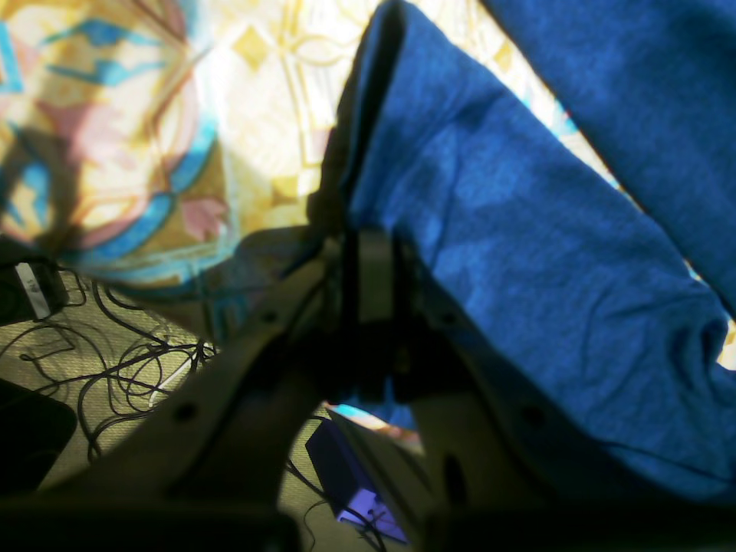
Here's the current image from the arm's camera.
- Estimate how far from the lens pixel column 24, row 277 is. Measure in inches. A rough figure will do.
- 26 in, roughly.
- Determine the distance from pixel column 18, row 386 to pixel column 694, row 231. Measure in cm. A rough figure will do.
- The distance is about 97 cm.
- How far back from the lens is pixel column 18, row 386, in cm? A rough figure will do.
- Pixel column 18, row 386 sits about 73 cm away.
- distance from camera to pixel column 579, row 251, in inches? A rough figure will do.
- About 6 in.
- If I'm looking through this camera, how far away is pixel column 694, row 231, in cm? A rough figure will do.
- Around 17 cm.
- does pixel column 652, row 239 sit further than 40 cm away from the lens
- No
